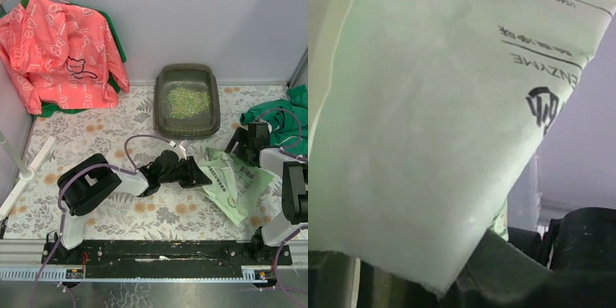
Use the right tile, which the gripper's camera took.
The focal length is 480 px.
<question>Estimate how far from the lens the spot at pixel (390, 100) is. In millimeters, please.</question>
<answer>Maybe 90 millimeters.</answer>
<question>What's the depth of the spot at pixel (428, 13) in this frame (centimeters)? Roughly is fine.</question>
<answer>That's 9 centimeters.</answer>
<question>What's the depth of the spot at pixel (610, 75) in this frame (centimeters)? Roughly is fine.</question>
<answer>The camera is 60 centimeters from the spot at pixel (610, 75).</answer>
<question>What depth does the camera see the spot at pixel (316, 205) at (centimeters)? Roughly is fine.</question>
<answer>Roughly 9 centimeters.</answer>
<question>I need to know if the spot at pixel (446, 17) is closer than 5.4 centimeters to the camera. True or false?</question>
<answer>False.</answer>
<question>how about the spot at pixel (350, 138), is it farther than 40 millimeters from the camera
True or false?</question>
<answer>True.</answer>
